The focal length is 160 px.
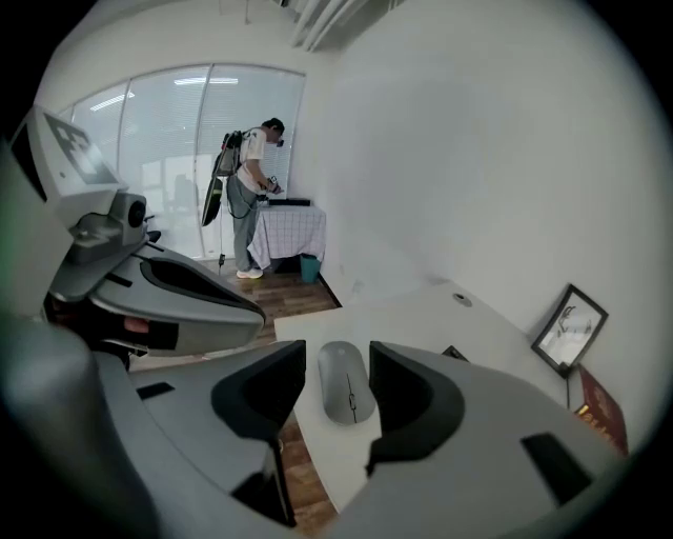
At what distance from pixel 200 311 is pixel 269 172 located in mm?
2034

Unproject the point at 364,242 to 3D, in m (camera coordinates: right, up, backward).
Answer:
(0.170, 0.146, -0.998)

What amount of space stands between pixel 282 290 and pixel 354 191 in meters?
1.090

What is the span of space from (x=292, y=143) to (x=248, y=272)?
5.060 feet

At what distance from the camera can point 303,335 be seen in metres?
0.233

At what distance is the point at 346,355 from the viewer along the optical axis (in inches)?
7.24

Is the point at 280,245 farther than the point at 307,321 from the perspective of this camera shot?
Yes

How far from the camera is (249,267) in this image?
147.4cm

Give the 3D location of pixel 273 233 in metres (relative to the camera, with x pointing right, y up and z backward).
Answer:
(-0.582, 0.294, -1.374)

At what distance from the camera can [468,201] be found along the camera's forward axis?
433mm

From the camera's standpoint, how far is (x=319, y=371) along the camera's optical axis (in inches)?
7.23

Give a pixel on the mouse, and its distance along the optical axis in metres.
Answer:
(346, 387), 0.150 metres

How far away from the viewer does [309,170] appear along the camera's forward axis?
173.0 centimetres

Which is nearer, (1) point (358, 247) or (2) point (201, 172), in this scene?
(1) point (358, 247)

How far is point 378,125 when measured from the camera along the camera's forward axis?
0.761 meters

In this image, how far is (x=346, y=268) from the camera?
1.214 meters

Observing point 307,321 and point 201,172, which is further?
point 201,172

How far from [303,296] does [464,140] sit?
1503 millimetres
